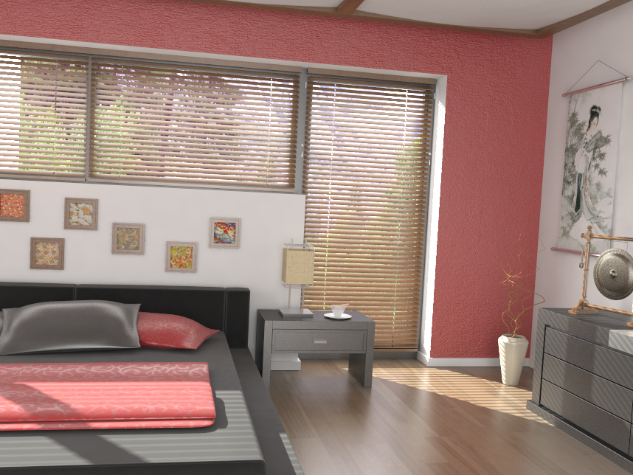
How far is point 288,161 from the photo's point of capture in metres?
4.66

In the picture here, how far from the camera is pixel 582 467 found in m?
3.01

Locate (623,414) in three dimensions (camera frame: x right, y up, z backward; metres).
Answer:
(1.43, -0.83, -3.07)

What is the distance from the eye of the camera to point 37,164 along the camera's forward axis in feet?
14.4

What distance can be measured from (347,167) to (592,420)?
94.2 inches

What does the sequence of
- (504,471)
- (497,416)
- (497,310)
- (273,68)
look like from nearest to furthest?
1. (504,471)
2. (497,416)
3. (273,68)
4. (497,310)

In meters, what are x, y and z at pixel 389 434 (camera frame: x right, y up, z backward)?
(0.37, -1.00, -3.31)

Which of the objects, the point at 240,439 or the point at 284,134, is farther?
the point at 284,134

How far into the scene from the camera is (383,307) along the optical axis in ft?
16.0

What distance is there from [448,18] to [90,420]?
3.16 metres

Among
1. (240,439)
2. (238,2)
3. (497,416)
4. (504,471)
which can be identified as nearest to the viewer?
(240,439)

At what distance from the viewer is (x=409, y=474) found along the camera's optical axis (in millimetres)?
2822

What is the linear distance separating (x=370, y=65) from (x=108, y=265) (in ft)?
7.30

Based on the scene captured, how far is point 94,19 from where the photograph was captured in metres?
4.17

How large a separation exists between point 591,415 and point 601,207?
144 cm

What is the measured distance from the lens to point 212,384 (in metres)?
2.95

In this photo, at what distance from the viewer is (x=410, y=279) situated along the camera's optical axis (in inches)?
196

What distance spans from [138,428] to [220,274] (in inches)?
81.8

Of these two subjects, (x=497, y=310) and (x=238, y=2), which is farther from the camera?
(x=497, y=310)

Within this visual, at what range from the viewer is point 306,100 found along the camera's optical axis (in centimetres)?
469

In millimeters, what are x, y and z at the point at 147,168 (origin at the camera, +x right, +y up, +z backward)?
(-1156, 471, -4462)

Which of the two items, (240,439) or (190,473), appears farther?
(240,439)

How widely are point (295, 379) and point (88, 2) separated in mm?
2750
